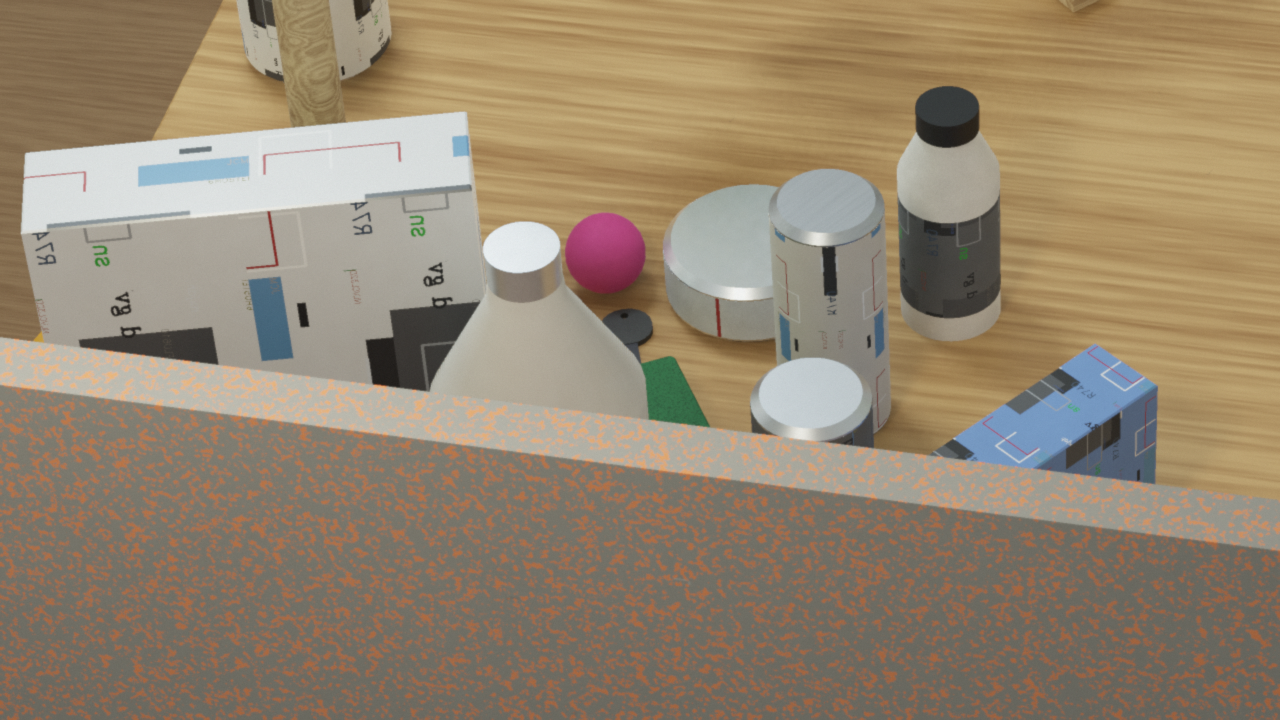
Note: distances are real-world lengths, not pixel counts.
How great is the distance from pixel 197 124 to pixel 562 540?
3.308ft

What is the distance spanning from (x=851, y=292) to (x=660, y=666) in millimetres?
684

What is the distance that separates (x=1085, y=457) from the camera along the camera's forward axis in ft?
6.29

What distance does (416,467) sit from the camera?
1269 mm

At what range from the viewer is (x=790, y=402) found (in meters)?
1.87

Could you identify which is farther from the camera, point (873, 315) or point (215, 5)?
point (215, 5)

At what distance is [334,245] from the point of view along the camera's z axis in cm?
175.0

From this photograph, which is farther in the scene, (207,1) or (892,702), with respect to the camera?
(207,1)

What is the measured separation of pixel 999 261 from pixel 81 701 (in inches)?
31.27

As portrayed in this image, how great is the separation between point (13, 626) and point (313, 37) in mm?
744

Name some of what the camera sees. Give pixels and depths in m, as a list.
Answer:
- can (832, 276): 1.960 m
- ball (605, 253): 2.100 m

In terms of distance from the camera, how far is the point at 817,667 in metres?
1.28

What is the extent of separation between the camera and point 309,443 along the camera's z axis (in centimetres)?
127.3

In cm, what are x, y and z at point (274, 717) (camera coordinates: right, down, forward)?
(-11.6, 11.3, 136.3)

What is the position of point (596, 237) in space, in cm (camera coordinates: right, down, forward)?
(-2.1, -6.0, 210.2)

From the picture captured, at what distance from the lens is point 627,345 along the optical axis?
209.5 centimetres

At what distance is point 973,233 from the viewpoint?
2043 mm

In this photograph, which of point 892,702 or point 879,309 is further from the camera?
point 879,309
